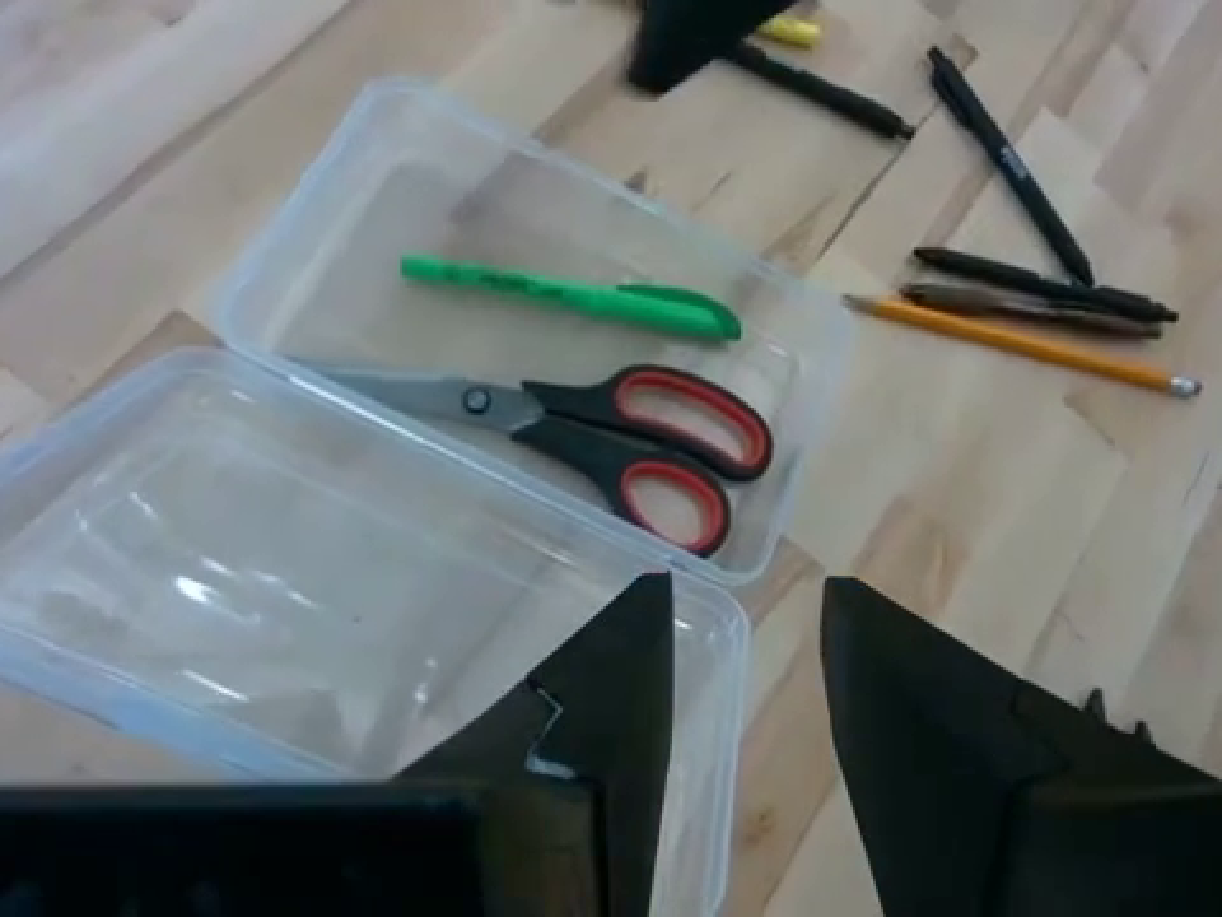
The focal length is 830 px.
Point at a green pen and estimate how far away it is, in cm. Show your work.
Pixel: (571, 296)
Endpoints: (406, 257), (741, 324)
Size in pixels = sqrt((741 - 406)^2 + (324 - 257)^2) = 342 px
Actual size ≈ 13.7 cm
Depth = focal length * actual size / size in pixels = 830 * 13.7 / 342 = 33.2 cm
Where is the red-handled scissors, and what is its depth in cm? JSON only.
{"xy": [627, 447], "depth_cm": 32.1}
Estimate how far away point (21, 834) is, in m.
0.035
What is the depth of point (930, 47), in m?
0.423
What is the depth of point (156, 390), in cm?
29.3
